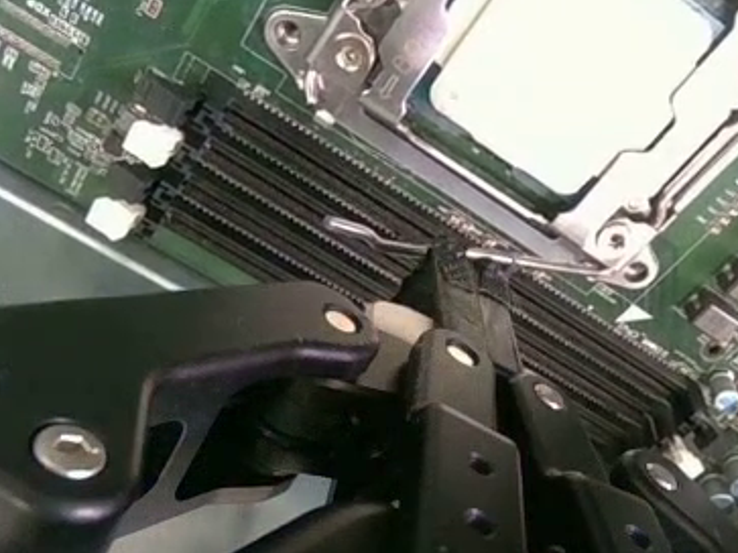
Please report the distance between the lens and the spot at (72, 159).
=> About 18.6 centimetres
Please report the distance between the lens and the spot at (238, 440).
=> About 10.6 centimetres
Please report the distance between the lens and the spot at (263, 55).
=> About 16.9 centimetres
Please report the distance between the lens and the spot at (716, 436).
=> About 18.8 centimetres
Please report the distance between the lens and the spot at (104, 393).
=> About 7.8 centimetres
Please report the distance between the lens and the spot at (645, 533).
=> About 9.2 centimetres
